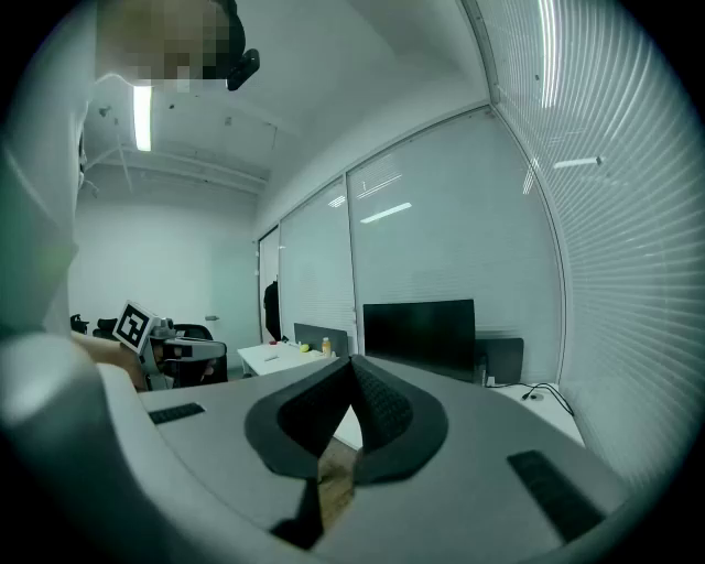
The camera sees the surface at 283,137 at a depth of 2.04 meters.
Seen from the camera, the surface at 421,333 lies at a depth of 0.73 meters.
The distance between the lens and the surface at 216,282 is 2.21 meters.
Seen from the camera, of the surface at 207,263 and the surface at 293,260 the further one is the surface at 207,263.
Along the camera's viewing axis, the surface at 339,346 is 1.26 meters out.
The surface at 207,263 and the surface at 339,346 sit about 2.51 meters from each other.
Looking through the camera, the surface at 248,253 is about 2.63 meters away.
